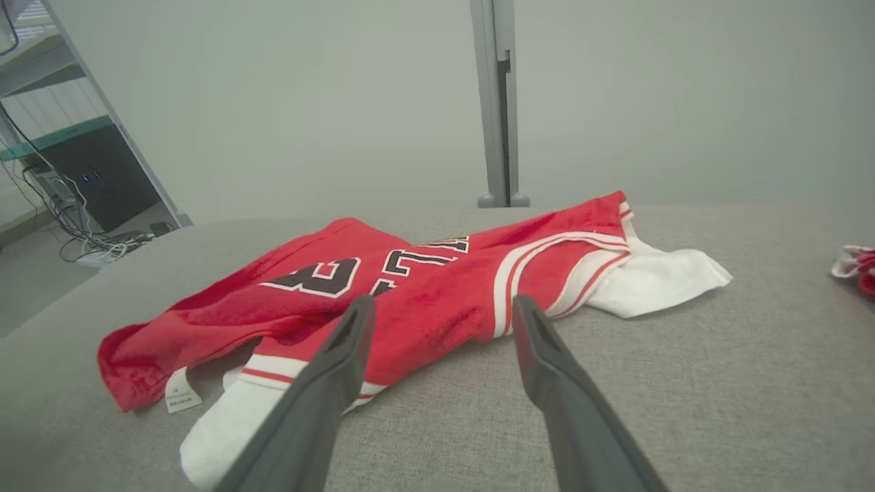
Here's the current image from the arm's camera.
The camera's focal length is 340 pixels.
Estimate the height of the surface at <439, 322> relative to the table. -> 0.040 metres.
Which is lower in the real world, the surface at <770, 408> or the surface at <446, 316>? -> The surface at <770, 408>.
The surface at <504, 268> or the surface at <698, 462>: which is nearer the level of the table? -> The surface at <698, 462>.
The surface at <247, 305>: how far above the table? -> 0.048 metres.
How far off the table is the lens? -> 0.179 metres.
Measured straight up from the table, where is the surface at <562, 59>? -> 0.125 metres.
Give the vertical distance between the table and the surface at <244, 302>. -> 0.050 metres.
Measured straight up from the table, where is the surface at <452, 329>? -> 0.032 metres.
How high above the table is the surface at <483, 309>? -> 0.038 metres.
